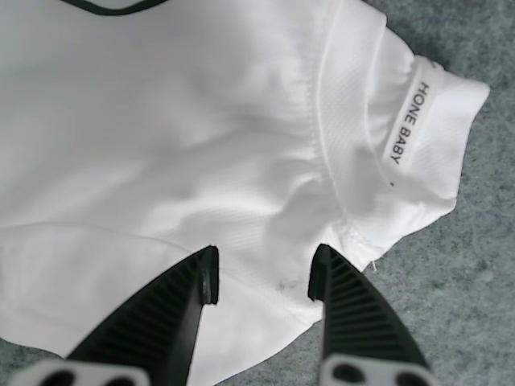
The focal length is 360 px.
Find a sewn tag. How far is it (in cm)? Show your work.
Position in the image: (426, 84)
Edge pixels: (391, 185), (431, 61)
Span in the image = √((431 − 391)² + (185 − 61)²) = 130 px
Actual span ≈ 5.1 cm
Distance = focal length × actual span / span in the image = 360 × 5.1 / 130 = 14.1 cm
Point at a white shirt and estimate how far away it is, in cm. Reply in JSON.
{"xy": [263, 130], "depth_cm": 15.2}
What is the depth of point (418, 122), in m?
0.148
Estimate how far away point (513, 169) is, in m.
0.156
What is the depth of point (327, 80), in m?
0.145
